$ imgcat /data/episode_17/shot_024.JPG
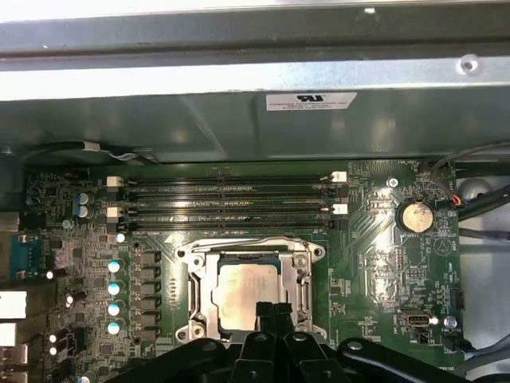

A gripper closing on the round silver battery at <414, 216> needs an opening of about 2.4 cm.
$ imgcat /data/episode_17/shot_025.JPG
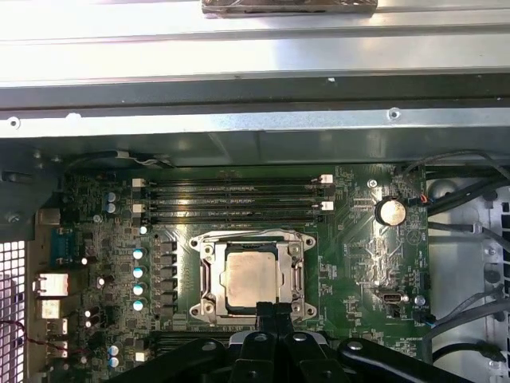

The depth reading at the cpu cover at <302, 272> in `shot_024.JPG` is 21.0 cm.
